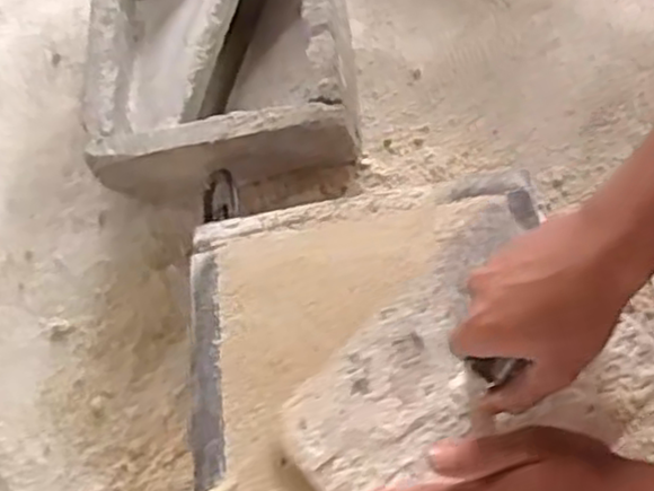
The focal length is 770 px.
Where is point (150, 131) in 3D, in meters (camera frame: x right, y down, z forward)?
(-0.130, -0.091, 0.636)

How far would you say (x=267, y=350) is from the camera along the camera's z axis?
53.9cm

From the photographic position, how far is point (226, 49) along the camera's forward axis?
2.248ft

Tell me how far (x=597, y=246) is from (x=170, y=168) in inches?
14.90

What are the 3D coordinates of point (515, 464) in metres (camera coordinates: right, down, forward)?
(0.108, 0.122, 0.441)

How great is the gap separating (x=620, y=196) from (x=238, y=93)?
38.3 centimetres

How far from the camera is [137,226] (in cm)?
71.2

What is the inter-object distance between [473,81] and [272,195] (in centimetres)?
20.7

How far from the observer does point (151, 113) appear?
0.65 meters

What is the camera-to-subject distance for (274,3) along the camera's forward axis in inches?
26.94

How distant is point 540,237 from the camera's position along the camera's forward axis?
1.435 feet

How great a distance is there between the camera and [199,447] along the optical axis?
531 mm

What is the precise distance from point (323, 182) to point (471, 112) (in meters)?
0.15

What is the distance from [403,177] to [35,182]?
319 millimetres

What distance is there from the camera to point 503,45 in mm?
700

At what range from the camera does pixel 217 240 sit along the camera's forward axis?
1.861 feet

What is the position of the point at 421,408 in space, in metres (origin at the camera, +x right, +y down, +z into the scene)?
(0.062, 0.101, 0.503)

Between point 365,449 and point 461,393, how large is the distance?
6.7 centimetres
